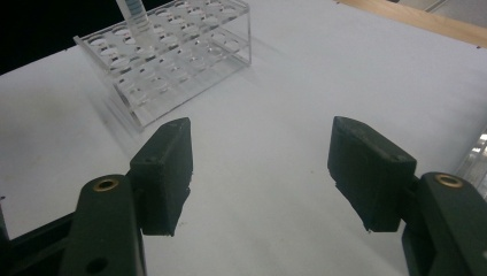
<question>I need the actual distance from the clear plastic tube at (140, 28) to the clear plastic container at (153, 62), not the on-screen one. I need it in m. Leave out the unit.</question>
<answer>0.03</answer>
